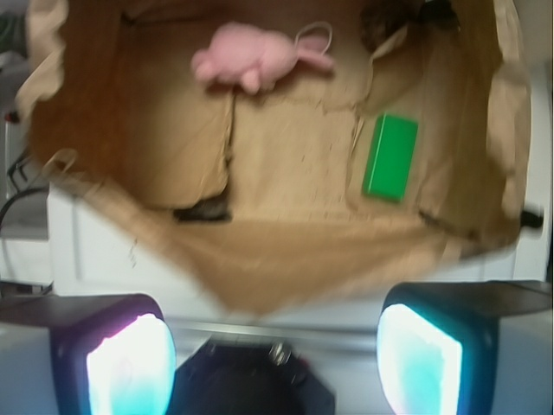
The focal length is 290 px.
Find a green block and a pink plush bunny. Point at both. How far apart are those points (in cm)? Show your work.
Green block: at (389, 162), depth ≈ 23.6 cm
Pink plush bunny: at (251, 56), depth ≈ 22.0 cm
Gap in the image plane ≈ 14.0 cm
Depth gap = 23.6 - 22.0 = 1.6 cm
Distance = √(gap in the image plane² + depth gap²) = √(14.0² + 1.6²) = 14.1 cm
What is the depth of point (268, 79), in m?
0.23
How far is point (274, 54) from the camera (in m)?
0.22
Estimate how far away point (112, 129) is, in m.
0.23
